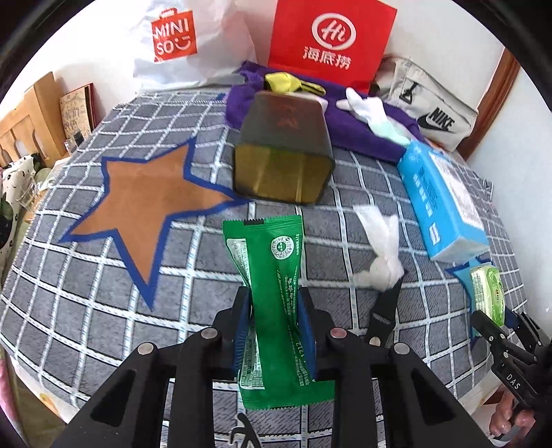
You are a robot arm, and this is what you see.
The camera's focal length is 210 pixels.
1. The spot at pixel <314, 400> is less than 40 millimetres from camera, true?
no
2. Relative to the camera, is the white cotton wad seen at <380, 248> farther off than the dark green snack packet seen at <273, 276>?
yes
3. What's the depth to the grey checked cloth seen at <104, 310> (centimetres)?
The distance between the lens and the grey checked cloth seen at <104, 310> is 11.8 centimetres.
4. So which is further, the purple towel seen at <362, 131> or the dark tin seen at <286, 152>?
Checking the purple towel seen at <362, 131> against the dark tin seen at <286, 152>, the farther from the camera turns out to be the purple towel.
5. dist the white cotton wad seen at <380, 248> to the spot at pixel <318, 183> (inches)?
In the real scene, the white cotton wad seen at <380, 248> and the spot at pixel <318, 183> are separated by 3.3 inches, point to point.
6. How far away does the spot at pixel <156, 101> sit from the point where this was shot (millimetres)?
From the lens, the spot at pixel <156, 101> is about 266 millimetres away.
